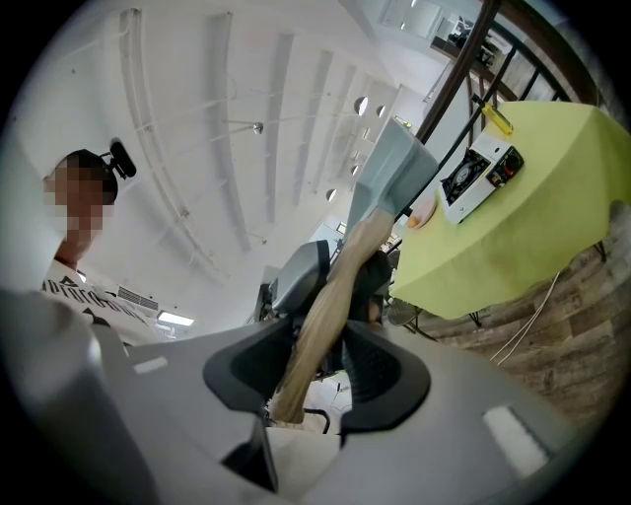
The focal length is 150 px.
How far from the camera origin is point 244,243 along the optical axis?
14.367 feet

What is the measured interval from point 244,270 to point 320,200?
4588mm

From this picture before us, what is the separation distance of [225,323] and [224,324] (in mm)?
44

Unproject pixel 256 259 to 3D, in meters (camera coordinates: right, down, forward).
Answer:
(-2.104, 0.370, 4.891)

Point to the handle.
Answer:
(331, 296)

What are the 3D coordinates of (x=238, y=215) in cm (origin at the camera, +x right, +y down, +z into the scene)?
(-207.0, -87.0, 353.8)

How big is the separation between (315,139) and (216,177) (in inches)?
141.48

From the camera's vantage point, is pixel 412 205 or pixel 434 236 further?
pixel 412 205

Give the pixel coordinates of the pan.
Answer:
(398, 173)

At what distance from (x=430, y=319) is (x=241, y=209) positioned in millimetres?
4049

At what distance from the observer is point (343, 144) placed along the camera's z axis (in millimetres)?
5840

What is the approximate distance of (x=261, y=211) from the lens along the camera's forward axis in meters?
4.549

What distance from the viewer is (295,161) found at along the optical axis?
14.963 feet

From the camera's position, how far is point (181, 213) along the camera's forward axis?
1.963 m

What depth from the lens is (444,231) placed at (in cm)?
52.6

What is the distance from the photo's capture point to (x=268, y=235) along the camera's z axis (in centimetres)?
536.3

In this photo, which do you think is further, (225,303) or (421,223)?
(225,303)

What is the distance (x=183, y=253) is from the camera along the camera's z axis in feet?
8.072
